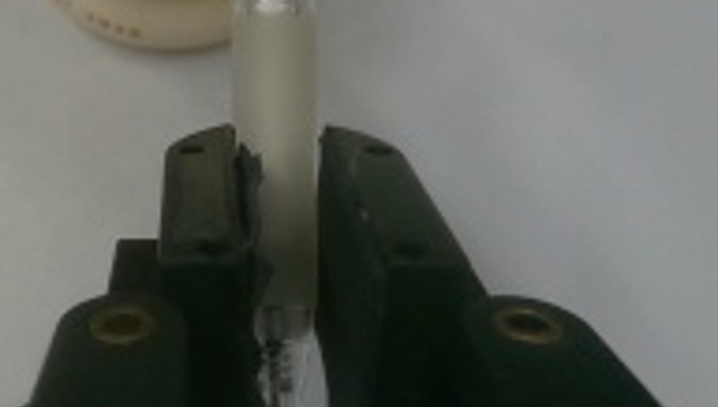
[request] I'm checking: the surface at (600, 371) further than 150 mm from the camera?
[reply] no
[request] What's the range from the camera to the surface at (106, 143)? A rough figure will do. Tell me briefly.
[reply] Maybe 245 mm.
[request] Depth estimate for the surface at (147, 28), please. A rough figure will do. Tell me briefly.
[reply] 236 mm or so.
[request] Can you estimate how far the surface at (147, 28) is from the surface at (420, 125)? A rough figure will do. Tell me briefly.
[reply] roughly 92 mm
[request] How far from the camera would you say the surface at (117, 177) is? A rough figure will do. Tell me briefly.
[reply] 242 mm from the camera.
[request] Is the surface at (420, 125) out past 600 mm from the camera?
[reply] no
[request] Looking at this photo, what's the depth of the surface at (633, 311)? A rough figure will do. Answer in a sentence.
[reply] I'd say 262 mm.
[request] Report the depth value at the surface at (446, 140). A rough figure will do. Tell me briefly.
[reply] Somewhere near 269 mm.
